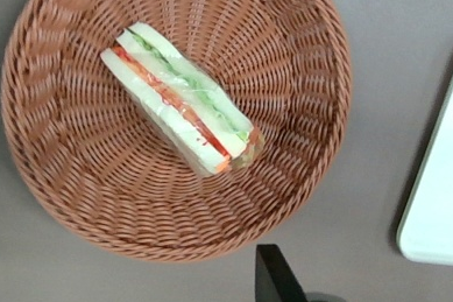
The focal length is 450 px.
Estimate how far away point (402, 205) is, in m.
0.512
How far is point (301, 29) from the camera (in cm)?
40.3
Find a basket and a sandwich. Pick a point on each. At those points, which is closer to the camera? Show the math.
Basket: at (79, 164), depth ≈ 40.9 cm
Sandwich: at (183, 99), depth ≈ 32.8 cm
Compare the depths: 32.8 < 40.9
Closer to the camera: sandwich
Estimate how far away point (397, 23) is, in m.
0.451
